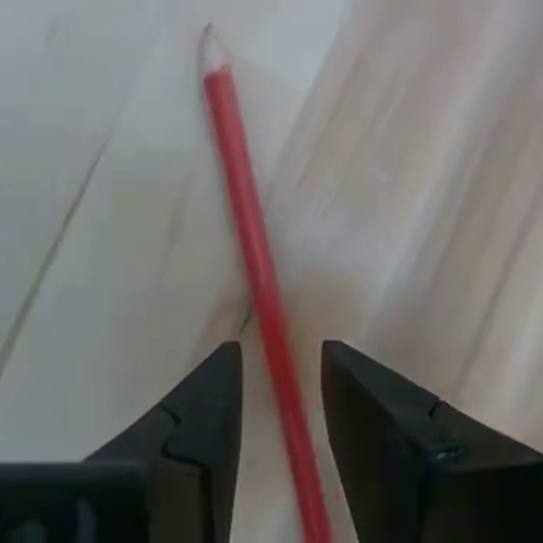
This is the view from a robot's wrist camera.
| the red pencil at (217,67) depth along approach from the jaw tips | 5 cm |
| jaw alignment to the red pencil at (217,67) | 2 cm to the left and 6 cm up |
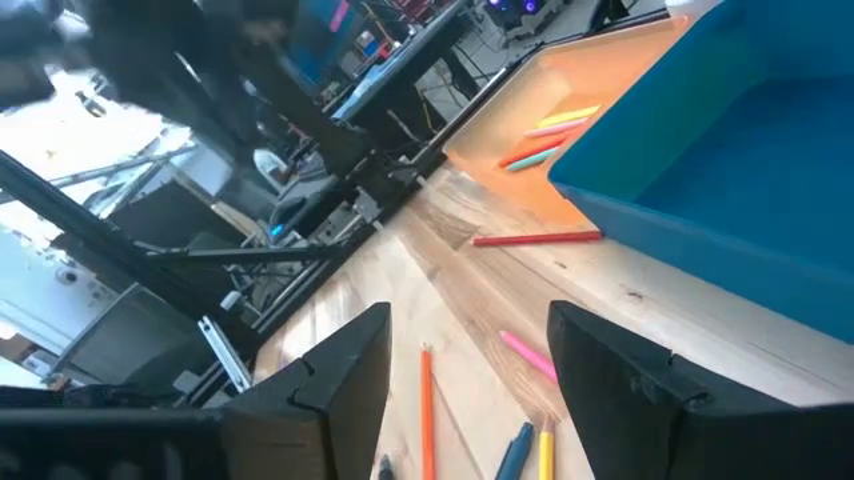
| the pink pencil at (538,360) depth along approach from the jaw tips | 15 cm |
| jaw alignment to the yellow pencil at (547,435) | 6 cm to the right and 14 cm down |
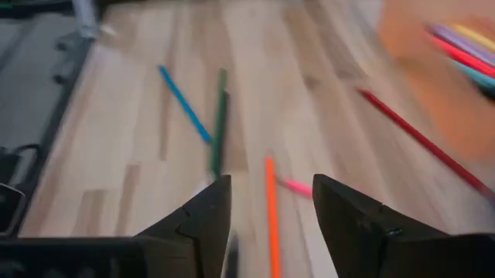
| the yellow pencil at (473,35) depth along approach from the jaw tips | 29 cm |
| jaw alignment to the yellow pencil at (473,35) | 31 cm to the right and 7 cm up |
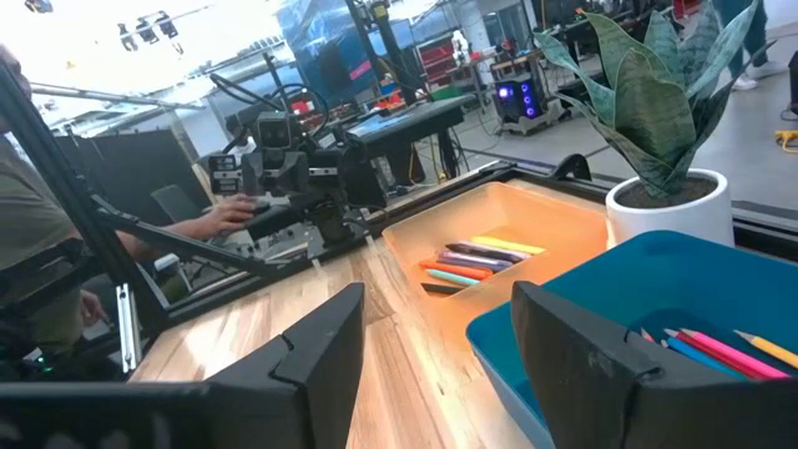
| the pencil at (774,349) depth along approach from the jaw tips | 12 cm |
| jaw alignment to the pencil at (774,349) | 23 cm to the right and 11 cm down |
